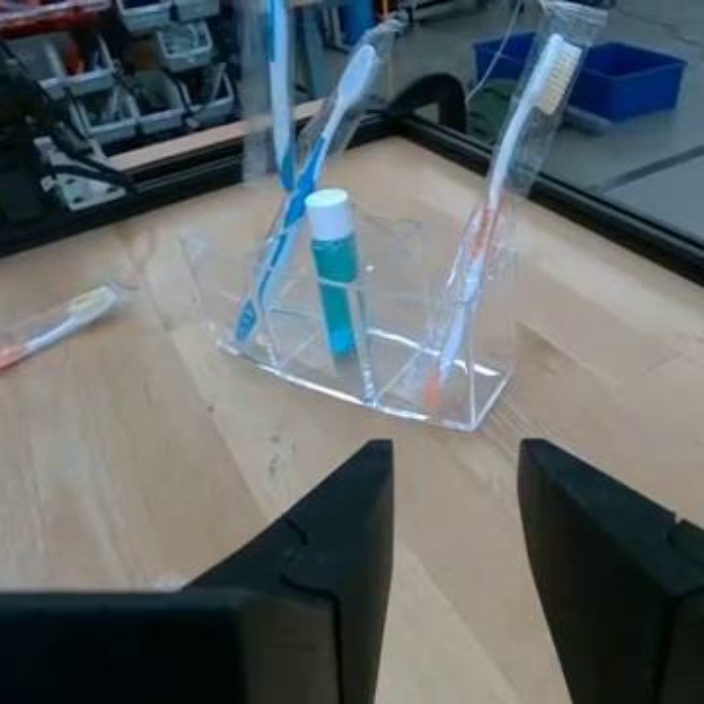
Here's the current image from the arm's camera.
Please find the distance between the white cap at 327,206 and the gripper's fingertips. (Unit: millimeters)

239 mm

